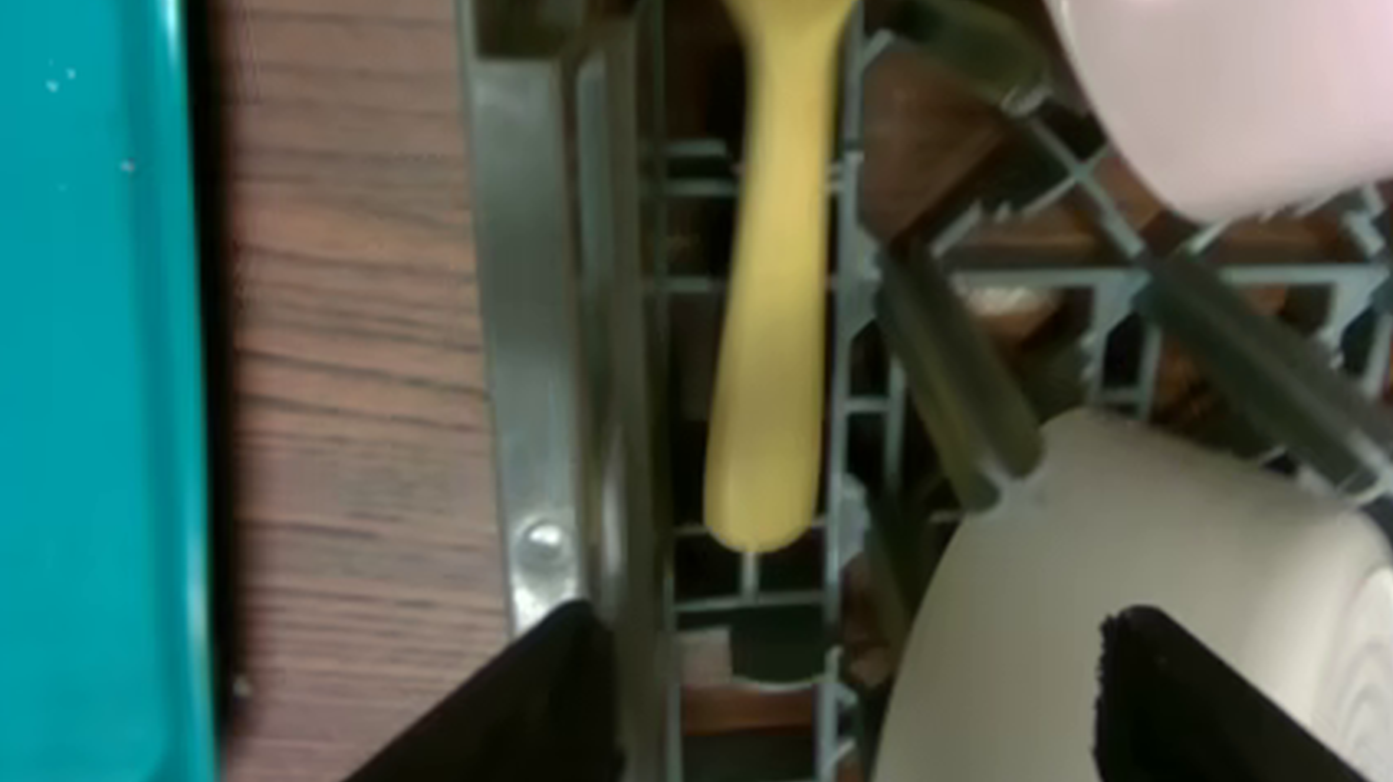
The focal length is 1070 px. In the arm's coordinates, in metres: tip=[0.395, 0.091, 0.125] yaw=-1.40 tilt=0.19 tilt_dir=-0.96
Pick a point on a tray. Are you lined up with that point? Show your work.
Tray: pixel (14, 708)
Going straight down, the gripper lands at: (748, 222)
Gap right in the image ~ -0.160 m
Gap up in the image ~ -0.099 m
Image right, in the arm's axes = (cos(yaw), sin(yaw)) = (cos(-1.40), sin(-1.40)) = (0.170, -0.985)
Image up, in the arm's axes = (-sin(yaw), cos(yaw)) = (0.985, 0.170)
Move = gap right * image right + gap up * image up = -0.160 * (0.170, -0.985) + (-0.099) * (0.985, 0.170) = (-0.125, 0.141) m
Target = tip + move = (0.395, 0.091) + (-0.125, 0.141) = (0.270, 0.232) m
Distance to move = sqrt((-0.125)**2 + 0.141**2) = 0.188 m
Lined up (within 0.02 m)? 0.188 >= 0.02, so no
